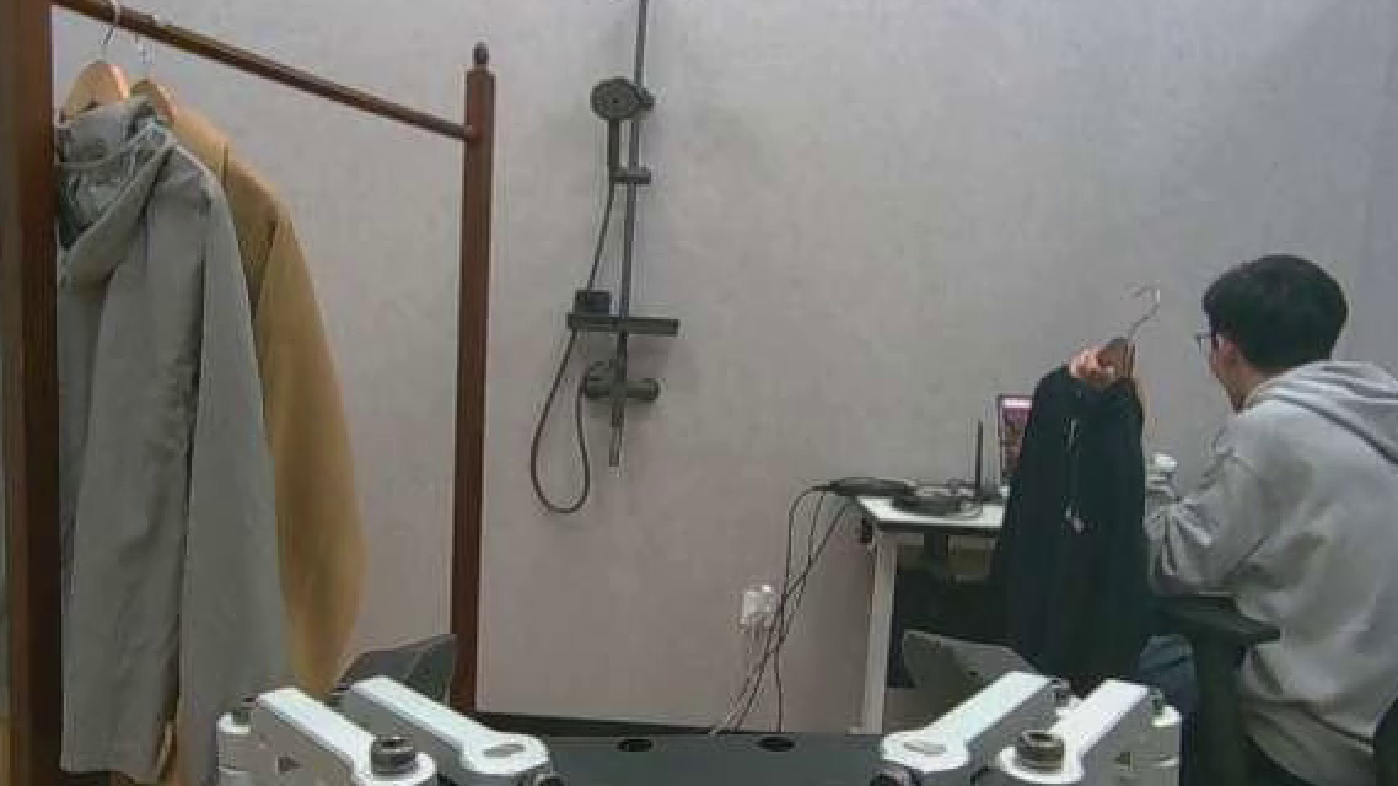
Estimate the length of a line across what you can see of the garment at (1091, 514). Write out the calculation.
Physical size: about 24.1 cm
Opposite edges: (1003, 518), (1143, 512)
Size in the image = sqrt((1143 - 1003)^2 + (518 - 512)^2) = 140 px
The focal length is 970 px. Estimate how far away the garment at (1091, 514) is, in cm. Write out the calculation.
Depth = focal length * physical size / size in the image = 970 * 24.1 / 140 = 167.0 cm
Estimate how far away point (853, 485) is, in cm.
226.5
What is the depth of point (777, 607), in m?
2.543
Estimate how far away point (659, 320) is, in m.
2.389
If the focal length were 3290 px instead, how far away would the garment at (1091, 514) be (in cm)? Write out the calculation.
Depth = focal length * physical size / size in the image = 3290 * 24.1 / 140 = 566.4 cm
